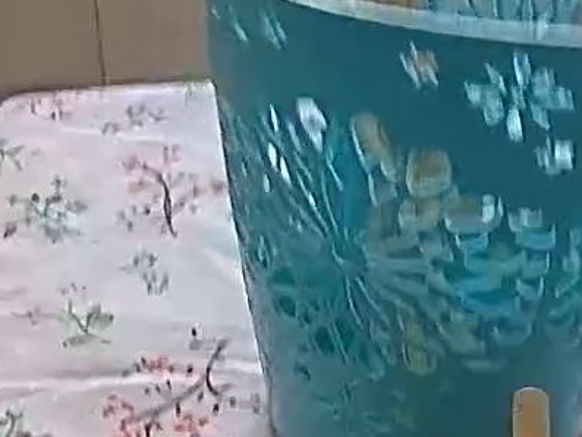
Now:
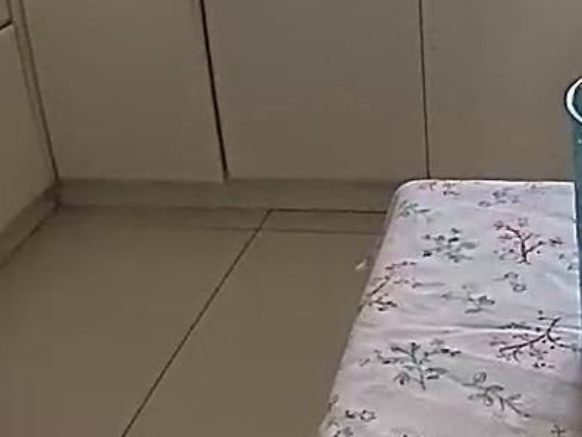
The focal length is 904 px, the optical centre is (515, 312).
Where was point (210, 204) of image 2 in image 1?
out of view
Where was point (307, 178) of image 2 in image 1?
out of view
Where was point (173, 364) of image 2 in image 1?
out of view
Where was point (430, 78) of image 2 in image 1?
out of view
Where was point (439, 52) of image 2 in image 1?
out of view
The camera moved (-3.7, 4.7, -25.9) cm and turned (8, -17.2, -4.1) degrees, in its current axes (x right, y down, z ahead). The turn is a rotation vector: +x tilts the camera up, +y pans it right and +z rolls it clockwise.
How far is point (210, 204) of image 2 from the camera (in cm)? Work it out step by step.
Same point in image 1: out of view, so can't triangulate
Estimated depth ~ 159.7 cm
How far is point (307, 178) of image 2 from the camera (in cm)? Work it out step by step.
Same point in image 1: out of view, so can't triangulate
Estimated depth ~ 155.0 cm
